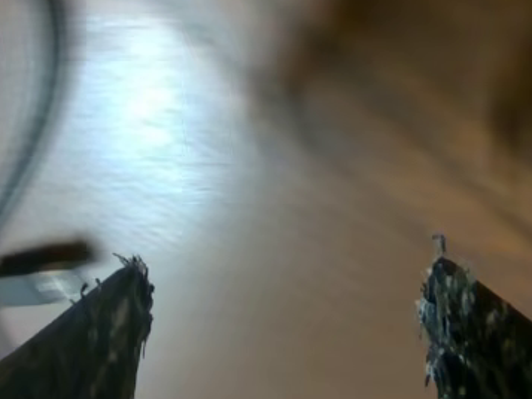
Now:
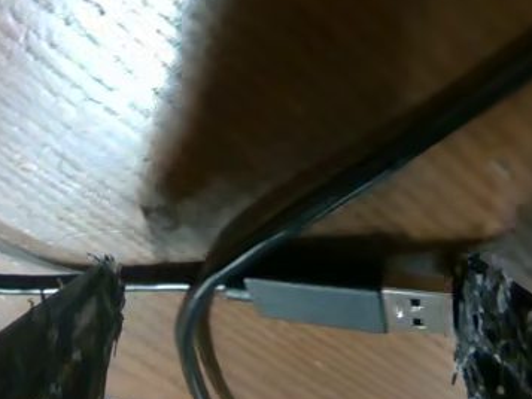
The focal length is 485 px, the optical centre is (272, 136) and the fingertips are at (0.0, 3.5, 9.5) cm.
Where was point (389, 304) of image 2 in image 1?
[34, 283]
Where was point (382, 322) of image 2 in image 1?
[35, 296]
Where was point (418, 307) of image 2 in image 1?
[51, 282]
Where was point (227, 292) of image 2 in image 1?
out of view
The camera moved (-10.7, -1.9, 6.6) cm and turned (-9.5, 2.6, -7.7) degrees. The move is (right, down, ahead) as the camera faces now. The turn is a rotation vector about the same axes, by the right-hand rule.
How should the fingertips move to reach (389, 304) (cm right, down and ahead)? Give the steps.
Same point in image 1: (34, 283)
Lens distortion: small
Corrected for the turn = (34, 283) rotated by (9.5, -2.6, 7.7) degrees = (2, 167)
Shift in x = 2 - 389 = -387 px
Pixels from centre = 2 - 272 = -270 px
Depth = (focal length * move right - pixels from centre * move ahead) / shift = (485 * (-10.7) - (-270) * 6.6) / (-387) = (-5189.5 - (-1782)) / (-387) = -3407.5 / (-387) = 8.8 cm
Right of the camera = (x - centre x) * depth / focal length = (389 - 272) * 8.8 / 485 = 2.1 cm
Down from the camera = (y - centre y) * depth / focal length = (304 - 136) * 8.8 / 485 = 3.0 cm
Offset = (right, down, depth) - fingertips = (2.1, 3.0, 8.8) - (0.0, 3.5, 9.5) = (2.1, -0.5, -0.7) cm
Between the fingers? maybe
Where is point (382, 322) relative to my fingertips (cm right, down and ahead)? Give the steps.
Same point in image 1: (35, 296)
Lens distortion: small
Corrected for the turn = (35, 296) rotated by (9.5, -2.6, 7.7) degrees = (2, 180)
Shift in x = 2 - 382 = -380 px
Pixels from centre = 2 - 272 = -270 px
Depth = (focal length * move right - pixels from centre * move ahead) / shift = (485 * (-10.7) - (-270) * 6.6) / (-380) = (-5189.5 - (-1782)) / (-380) = -3407.5 / (-380) = 9.0 cm
Right of the camera = (x - centre x) * depth / focal length = (382 - 272) * 9.0 / 485 = 2.0 cm
Down from the camera = (y - centre y) * depth / focal length = (322 - 136) * 9.0 / 485 = 3.5 cm
Offset = (right, down, depth) - fingertips = (2.0, 3.5, 9.0) - (0.0, 3.5, 9.5) = (2.0, 0.0, -0.5) cm
Between the fingers? maybe
